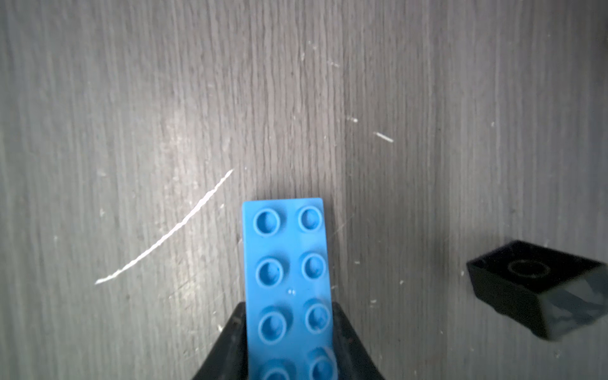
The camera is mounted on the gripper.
Current distance from fingertips to the blue eight-stud lego brick at <286, 250>?
Answer:
Roughly 1.4 in.
The black brick at <539, 289>: how far above or below the gripper axis, as the wrist camera sees it?
Answer:
Up by 0.6 in.
Looking at the image, does the black brick at <539, 289> sit to the right of the end effector?
Answer:
Yes.
